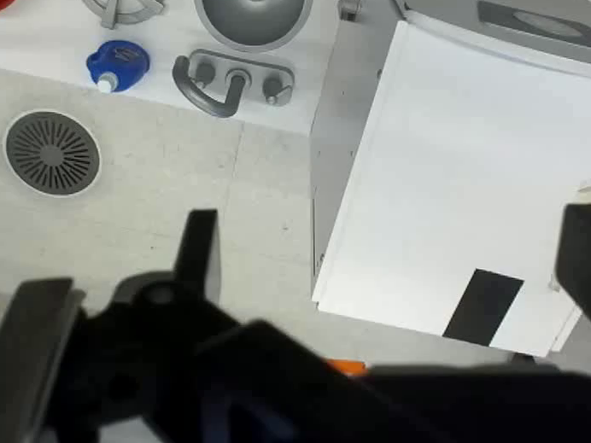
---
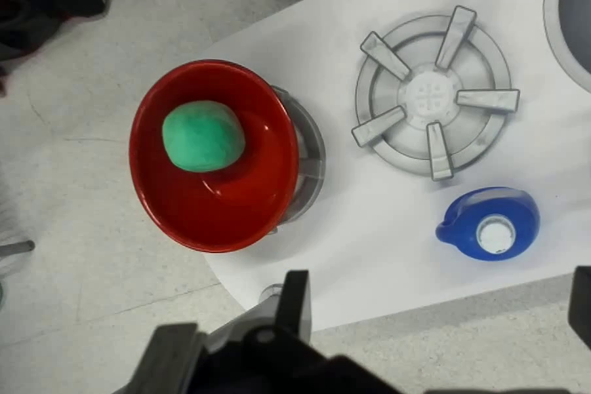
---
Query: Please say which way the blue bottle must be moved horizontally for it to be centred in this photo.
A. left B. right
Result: A
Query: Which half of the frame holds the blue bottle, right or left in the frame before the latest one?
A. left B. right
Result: A
